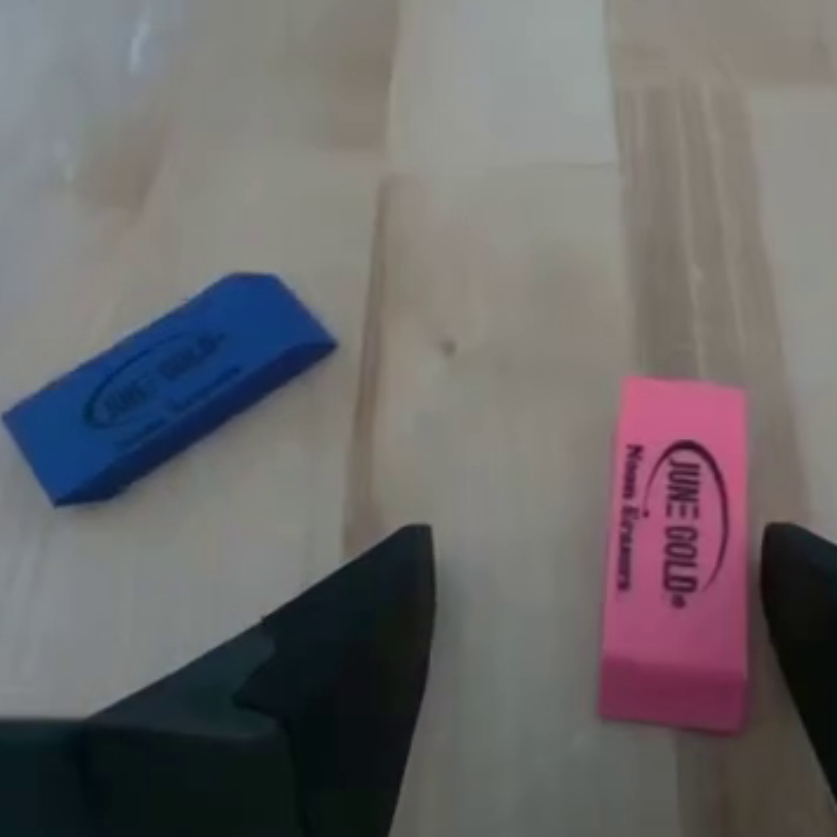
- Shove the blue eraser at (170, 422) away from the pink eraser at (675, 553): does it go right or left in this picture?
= left
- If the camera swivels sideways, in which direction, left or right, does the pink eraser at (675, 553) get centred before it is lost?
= right
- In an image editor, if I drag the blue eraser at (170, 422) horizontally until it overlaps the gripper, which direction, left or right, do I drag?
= right
